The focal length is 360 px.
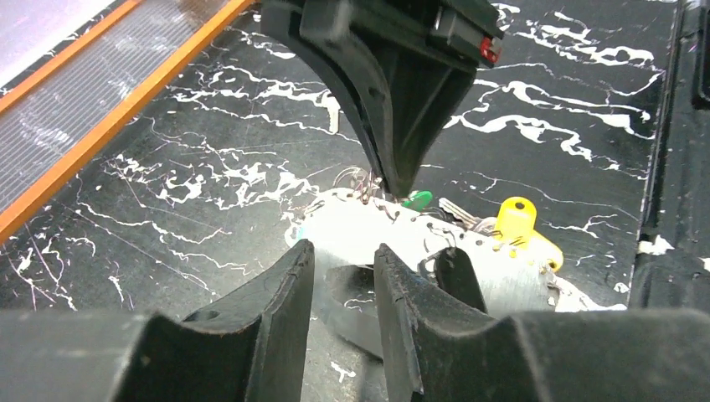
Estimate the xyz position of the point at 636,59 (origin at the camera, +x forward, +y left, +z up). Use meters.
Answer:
(0.299, -0.241, 0.121)

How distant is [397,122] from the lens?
0.177 metres

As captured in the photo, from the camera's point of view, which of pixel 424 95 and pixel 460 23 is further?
pixel 424 95

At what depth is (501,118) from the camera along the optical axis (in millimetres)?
291

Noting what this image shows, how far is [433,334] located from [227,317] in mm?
41

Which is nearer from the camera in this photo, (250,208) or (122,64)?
(250,208)

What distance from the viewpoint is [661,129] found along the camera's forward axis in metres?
0.260

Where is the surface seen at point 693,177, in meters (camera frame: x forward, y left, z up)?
(0.239, -0.231, 0.018)

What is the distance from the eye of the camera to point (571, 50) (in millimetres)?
318

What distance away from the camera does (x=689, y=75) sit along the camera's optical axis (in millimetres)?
281

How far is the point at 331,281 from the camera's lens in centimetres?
24.1

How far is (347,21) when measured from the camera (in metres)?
0.117

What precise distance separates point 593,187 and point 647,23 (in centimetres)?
19.3

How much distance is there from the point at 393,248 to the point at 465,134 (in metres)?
0.134

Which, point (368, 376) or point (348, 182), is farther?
point (348, 182)

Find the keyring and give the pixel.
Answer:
(418, 200)

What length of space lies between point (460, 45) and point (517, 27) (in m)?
0.252

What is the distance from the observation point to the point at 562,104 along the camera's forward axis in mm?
287
